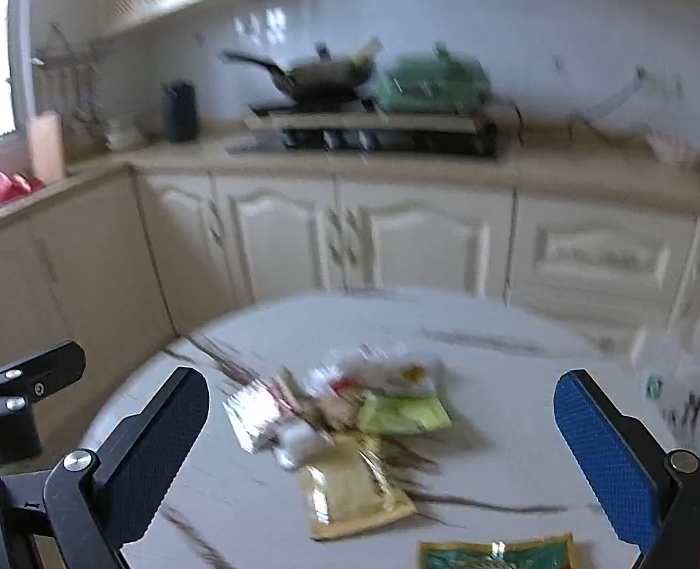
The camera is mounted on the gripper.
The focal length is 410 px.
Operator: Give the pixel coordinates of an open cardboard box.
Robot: No open cardboard box visible.
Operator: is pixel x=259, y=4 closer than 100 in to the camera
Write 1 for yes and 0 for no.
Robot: 1
